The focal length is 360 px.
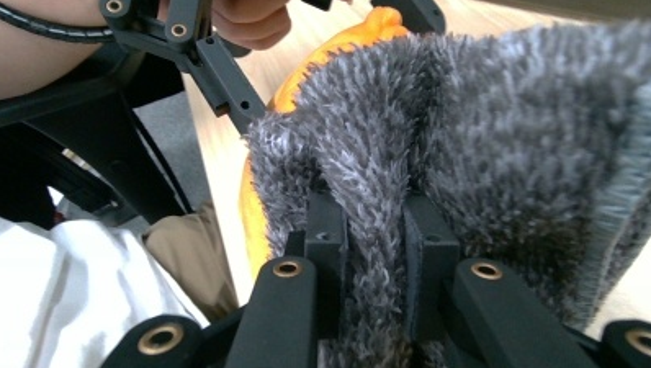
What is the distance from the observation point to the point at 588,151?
0.216ft

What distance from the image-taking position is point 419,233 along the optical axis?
72 mm

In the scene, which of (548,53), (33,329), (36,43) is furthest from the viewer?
(36,43)

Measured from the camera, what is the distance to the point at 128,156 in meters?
0.44

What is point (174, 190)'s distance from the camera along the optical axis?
0.55 meters

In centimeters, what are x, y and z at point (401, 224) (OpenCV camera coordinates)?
(1.7, 0.9, 8.1)

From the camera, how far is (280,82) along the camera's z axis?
1.069 feet

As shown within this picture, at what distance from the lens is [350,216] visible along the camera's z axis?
0.259ft

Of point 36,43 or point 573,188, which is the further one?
point 36,43

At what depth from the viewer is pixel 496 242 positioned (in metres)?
0.08

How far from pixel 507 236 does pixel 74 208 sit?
1.64m

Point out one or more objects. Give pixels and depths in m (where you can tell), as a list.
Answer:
- grey cloth [489, 130]: 0.074 m
- orange plush [363, 33]

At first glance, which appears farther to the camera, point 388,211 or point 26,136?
point 26,136

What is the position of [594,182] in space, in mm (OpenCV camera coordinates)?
(52, 0, 68)

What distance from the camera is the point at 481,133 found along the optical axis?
0.07 m

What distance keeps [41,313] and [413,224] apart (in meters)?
0.29
